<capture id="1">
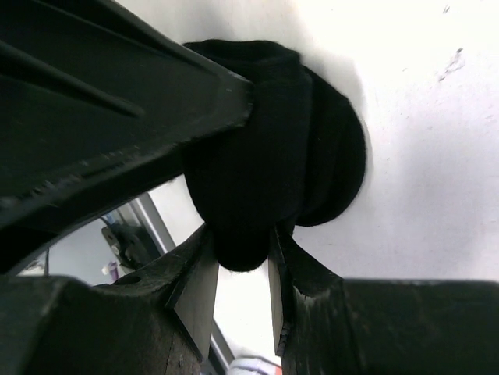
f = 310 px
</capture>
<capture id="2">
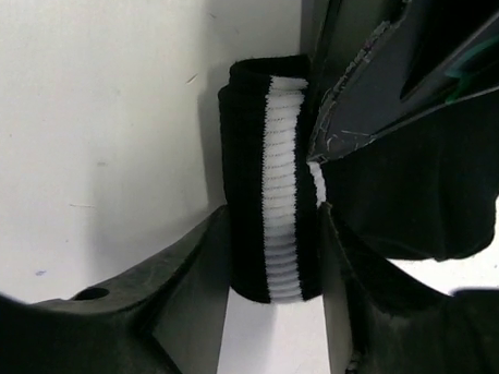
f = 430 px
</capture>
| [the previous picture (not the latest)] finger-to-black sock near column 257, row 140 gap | 5 cm |
